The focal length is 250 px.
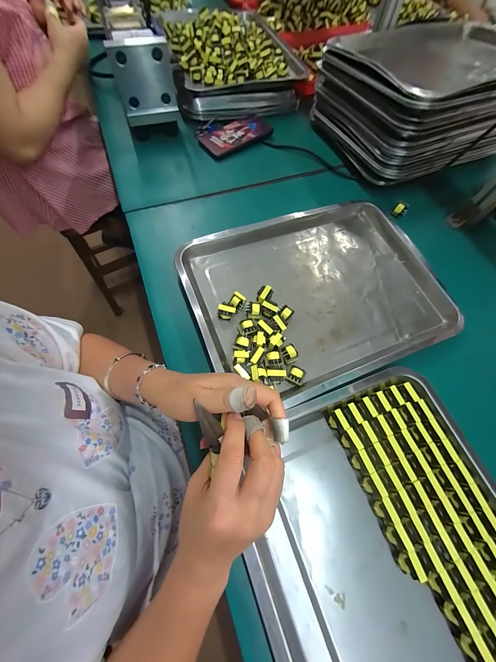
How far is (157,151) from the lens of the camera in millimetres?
562

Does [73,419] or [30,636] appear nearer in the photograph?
[30,636]

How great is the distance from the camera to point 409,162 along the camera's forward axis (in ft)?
1.458

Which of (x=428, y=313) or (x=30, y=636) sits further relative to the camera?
(x=428, y=313)

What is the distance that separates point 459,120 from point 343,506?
60.3cm

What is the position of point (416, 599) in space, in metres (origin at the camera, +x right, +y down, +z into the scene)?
(0.172, 0.273, 0.257)

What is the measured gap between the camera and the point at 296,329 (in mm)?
371

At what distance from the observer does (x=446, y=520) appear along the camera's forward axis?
270 millimetres

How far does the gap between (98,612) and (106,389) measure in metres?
0.199

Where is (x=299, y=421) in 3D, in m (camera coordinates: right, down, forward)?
(0.063, 0.111, 0.307)

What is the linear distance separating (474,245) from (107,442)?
2.233ft

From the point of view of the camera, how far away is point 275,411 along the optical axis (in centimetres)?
23.4

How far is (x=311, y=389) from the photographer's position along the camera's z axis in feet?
1.043

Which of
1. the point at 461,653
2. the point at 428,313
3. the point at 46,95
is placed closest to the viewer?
the point at 461,653

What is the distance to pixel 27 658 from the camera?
158mm

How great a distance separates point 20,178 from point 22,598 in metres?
0.794

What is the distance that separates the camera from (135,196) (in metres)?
0.462

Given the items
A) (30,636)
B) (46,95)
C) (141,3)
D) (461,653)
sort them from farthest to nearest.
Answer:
(141,3)
(46,95)
(461,653)
(30,636)

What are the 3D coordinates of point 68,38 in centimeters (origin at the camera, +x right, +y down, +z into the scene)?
(-36.8, -59.9, 51.6)

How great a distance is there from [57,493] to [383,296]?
474 millimetres

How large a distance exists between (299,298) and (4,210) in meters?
0.831

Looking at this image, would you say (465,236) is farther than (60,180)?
No

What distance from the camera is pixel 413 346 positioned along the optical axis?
1.149ft
